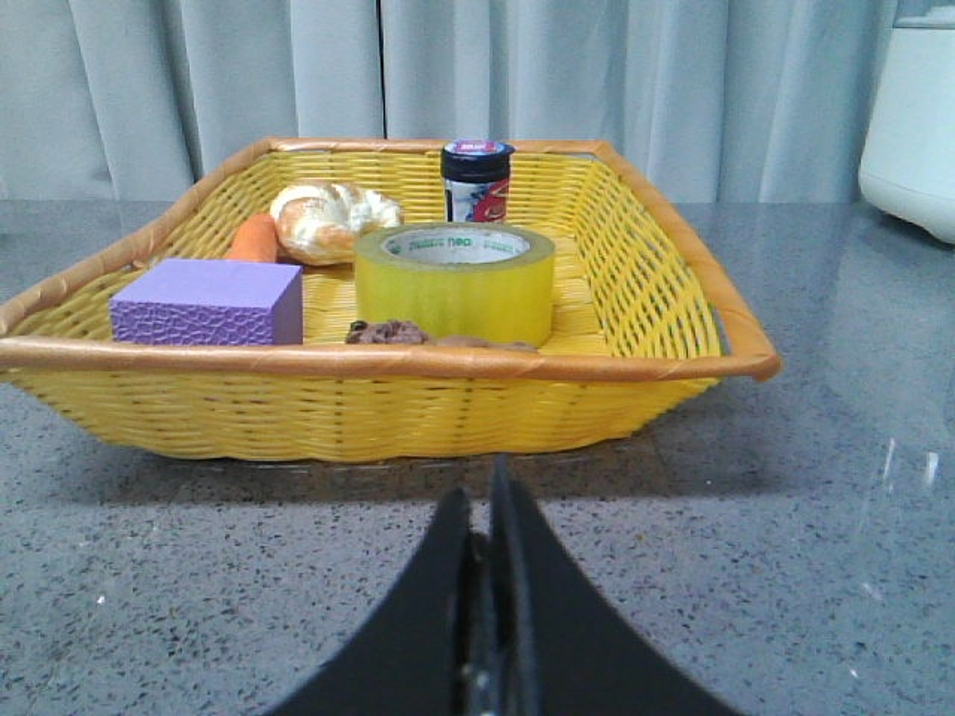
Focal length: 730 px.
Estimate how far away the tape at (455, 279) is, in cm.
38.7
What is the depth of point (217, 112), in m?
0.73
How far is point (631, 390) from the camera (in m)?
0.26
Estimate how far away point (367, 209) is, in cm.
53.0
